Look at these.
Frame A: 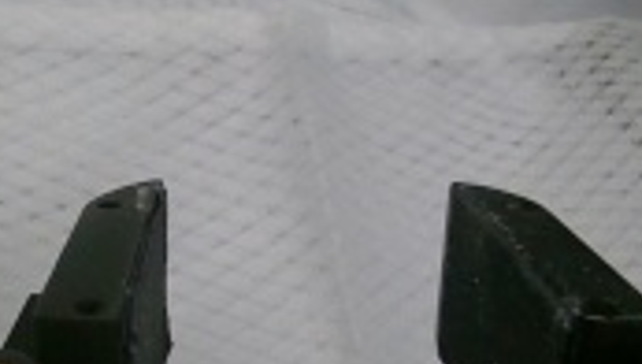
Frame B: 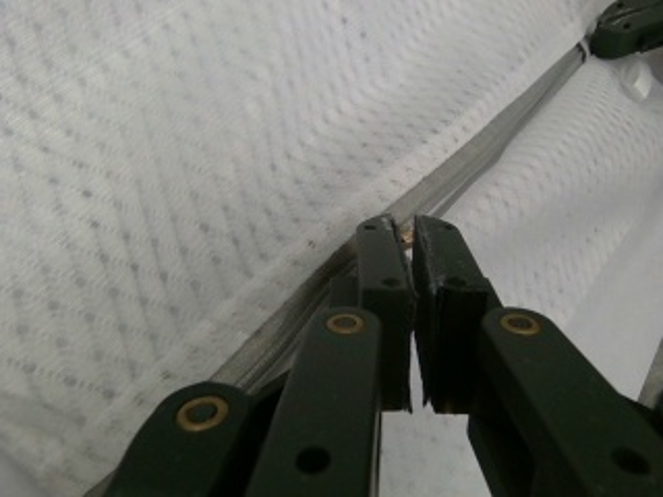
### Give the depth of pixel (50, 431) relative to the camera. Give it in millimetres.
94 millimeters

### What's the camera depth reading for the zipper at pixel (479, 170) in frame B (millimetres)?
170 millimeters

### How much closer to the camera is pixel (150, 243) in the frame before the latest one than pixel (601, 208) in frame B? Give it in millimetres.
100 millimeters

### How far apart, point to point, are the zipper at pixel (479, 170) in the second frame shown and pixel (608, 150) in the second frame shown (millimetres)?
70 millimeters

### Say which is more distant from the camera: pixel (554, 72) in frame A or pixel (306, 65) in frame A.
Pixel (554, 72) in frame A

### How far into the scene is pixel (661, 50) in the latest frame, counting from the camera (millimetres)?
257 millimeters

